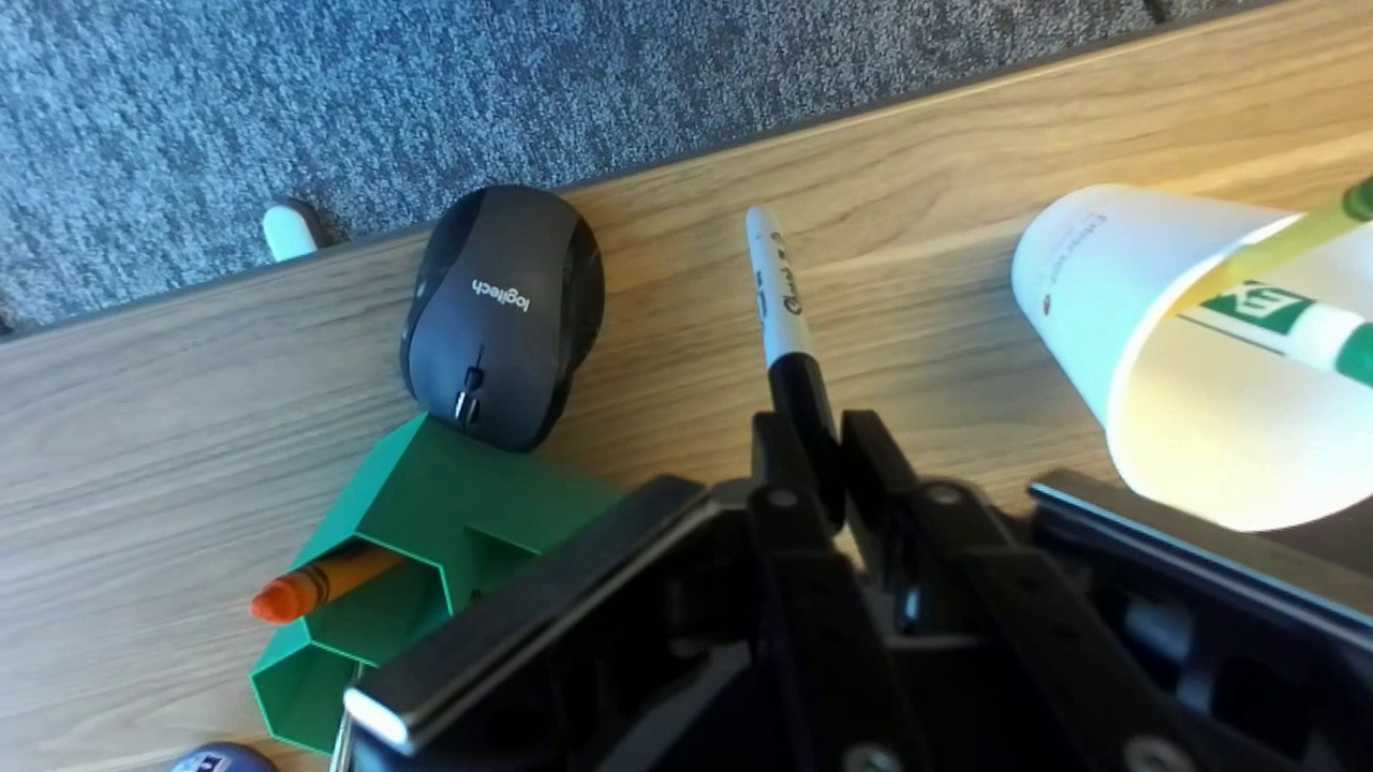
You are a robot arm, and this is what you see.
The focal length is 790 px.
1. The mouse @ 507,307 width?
around 6.6 centimeters
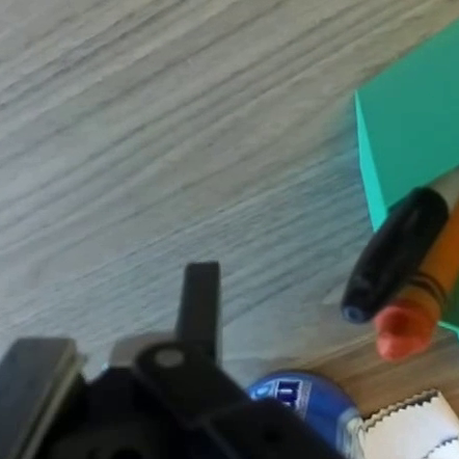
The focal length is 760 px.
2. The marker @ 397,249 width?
around 1.2 centimeters
